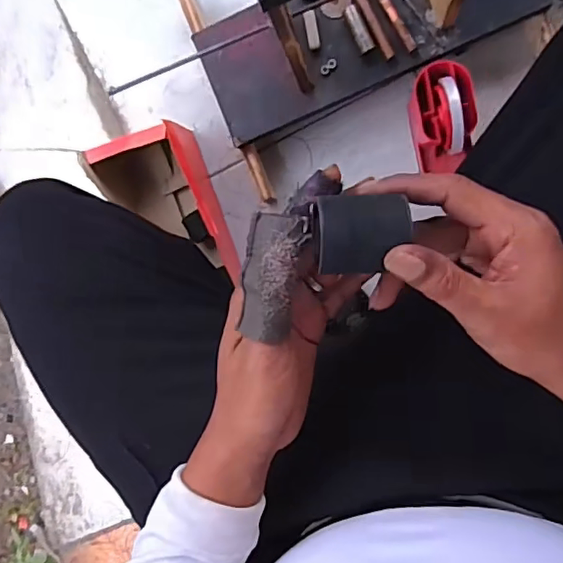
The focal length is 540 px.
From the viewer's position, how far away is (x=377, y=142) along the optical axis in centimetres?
71.7

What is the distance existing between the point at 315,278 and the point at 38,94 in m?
0.625

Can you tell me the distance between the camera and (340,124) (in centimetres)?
72.4

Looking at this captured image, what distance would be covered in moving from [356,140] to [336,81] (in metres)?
0.086

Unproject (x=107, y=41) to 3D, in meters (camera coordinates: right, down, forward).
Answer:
(-0.249, -0.342, 0.775)

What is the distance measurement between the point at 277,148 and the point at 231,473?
516mm

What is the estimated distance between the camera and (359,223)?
0.938 ft

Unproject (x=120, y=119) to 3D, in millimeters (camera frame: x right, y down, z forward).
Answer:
(-230, -231, 774)

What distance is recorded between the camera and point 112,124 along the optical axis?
0.773 metres

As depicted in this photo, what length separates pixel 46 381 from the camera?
1.659 ft

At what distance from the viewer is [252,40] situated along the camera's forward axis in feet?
2.193

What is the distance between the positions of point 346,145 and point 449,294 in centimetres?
48.0

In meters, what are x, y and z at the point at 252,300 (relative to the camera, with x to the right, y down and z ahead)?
(-0.016, 0.011, 0.303)

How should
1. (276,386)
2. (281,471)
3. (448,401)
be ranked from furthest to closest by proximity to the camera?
(448,401) > (281,471) > (276,386)

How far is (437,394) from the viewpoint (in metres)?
0.506

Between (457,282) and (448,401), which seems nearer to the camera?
(457,282)

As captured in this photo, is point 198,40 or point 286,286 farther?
point 198,40

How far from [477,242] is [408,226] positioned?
0.052 meters

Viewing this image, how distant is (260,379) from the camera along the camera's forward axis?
312mm

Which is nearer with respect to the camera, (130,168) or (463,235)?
(463,235)

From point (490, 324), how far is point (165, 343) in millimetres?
306

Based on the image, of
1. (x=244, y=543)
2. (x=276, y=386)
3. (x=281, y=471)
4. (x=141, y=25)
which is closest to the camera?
(x=276, y=386)

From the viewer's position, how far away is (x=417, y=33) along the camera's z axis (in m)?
0.644
